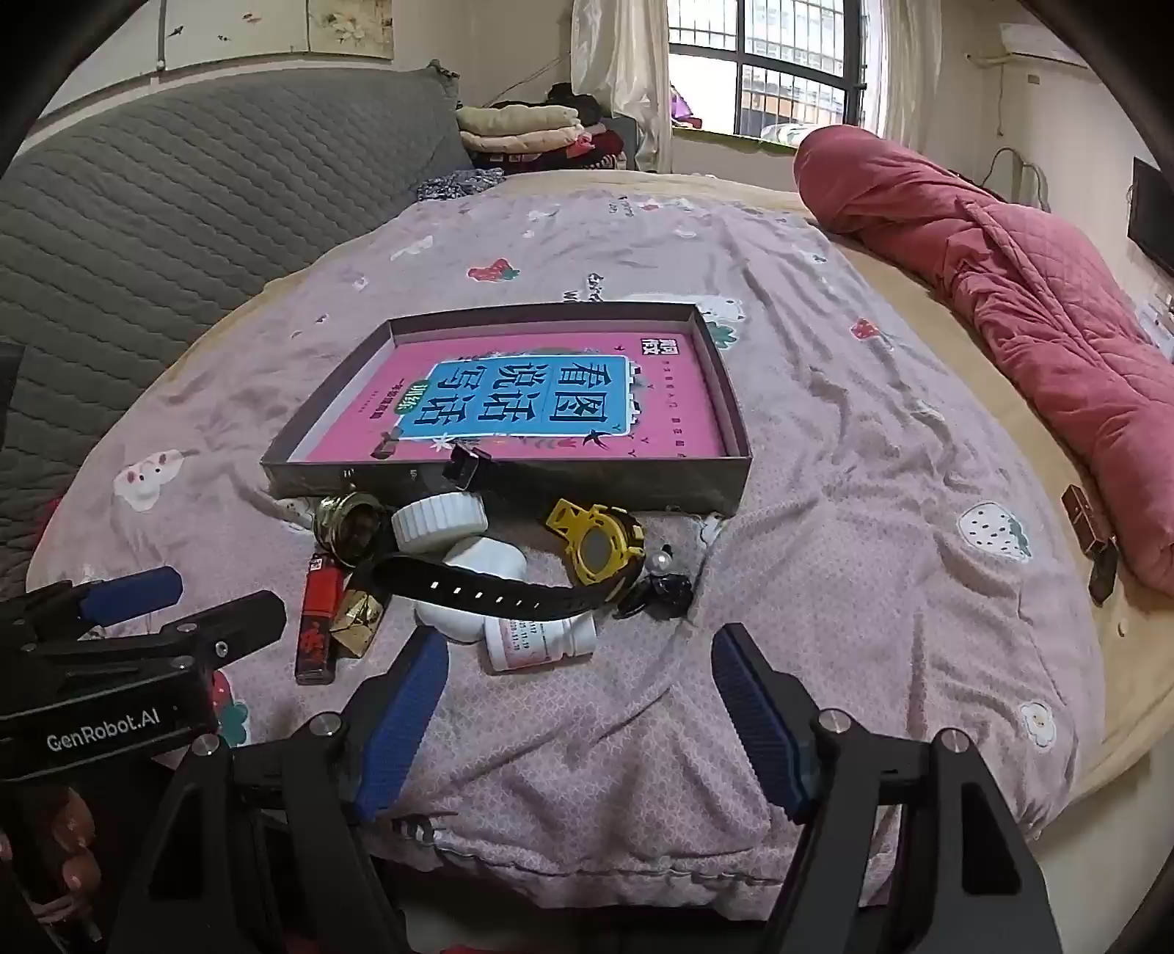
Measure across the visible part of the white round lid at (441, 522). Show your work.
Physical size: about 4.8 cm
Endpoints: (394, 538), (484, 508)
Apparent size = sqrt((484 - 394)^2 + (538 - 508)^2) = 95 px
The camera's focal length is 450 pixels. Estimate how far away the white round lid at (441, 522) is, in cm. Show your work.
Depth = focal length * physical size / apparent size = 450 * 4.8 / 95 = 22.7 cm
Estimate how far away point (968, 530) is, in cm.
22.2
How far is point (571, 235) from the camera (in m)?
0.624
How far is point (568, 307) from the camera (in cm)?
38.3
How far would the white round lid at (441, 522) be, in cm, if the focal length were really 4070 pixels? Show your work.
Depth = focal length * physical size / apparent size = 4070 * 4.8 / 95 = 205.6 cm
